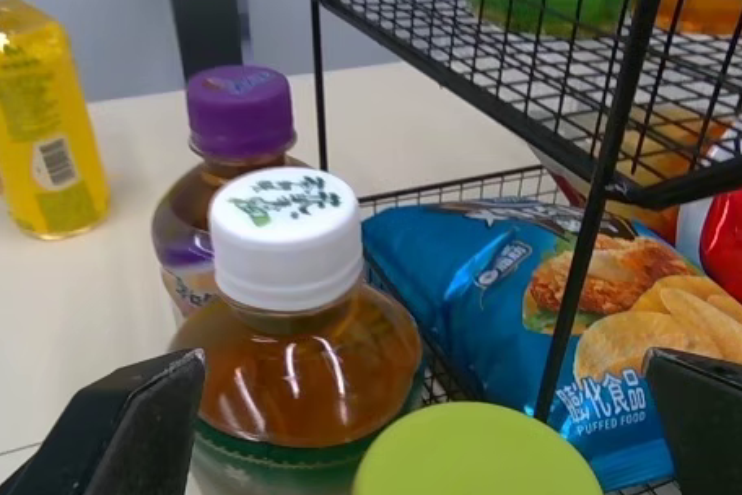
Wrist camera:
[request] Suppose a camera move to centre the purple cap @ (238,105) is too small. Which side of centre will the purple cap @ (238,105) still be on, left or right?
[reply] left
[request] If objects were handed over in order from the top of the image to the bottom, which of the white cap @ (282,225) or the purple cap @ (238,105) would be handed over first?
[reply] the purple cap
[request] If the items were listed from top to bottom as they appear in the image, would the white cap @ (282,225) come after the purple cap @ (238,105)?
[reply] yes
